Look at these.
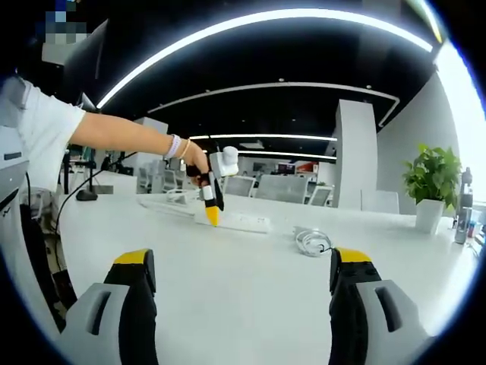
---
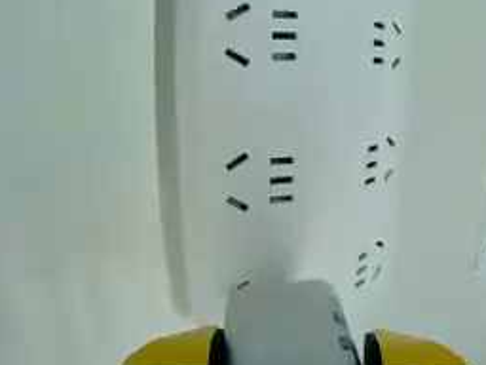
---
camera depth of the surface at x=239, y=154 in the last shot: 13 centimetres.
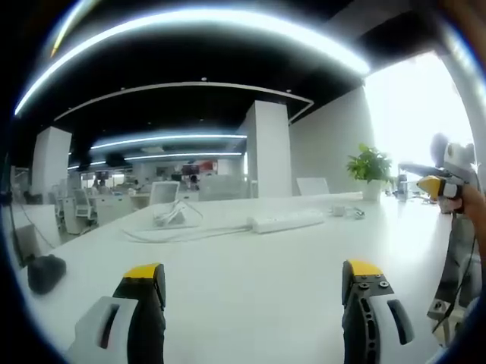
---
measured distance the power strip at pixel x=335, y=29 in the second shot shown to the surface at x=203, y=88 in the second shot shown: 5 centimetres.
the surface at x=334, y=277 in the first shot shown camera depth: 7 centimetres.
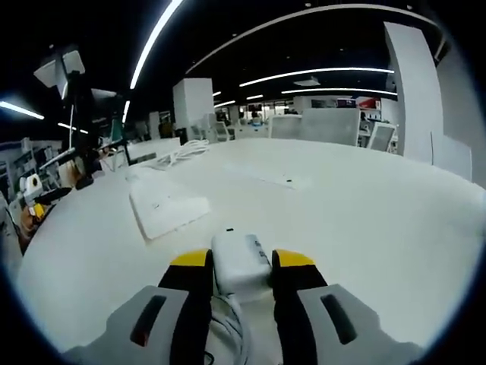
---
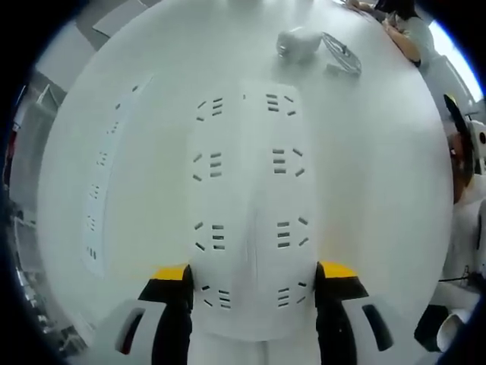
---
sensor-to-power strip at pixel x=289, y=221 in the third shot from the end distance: 36 centimetres.
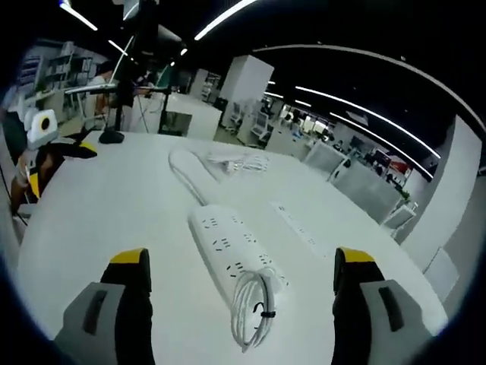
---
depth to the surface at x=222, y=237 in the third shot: 33 centimetres.
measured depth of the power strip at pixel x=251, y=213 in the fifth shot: 10 centimetres.
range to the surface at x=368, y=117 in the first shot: 227 centimetres.
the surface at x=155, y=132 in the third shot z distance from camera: 389 centimetres.
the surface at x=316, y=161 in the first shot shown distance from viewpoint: 473 centimetres.
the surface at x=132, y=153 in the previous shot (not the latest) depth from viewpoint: 13 centimetres.
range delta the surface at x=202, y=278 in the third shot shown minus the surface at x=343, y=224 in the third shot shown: -20 centimetres.
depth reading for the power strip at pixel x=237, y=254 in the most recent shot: 21 centimetres.
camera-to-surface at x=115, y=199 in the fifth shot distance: 12 centimetres.
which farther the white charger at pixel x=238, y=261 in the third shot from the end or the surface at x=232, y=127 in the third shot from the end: The surface at x=232, y=127 in the third shot from the end.
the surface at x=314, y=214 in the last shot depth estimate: 45 centimetres.
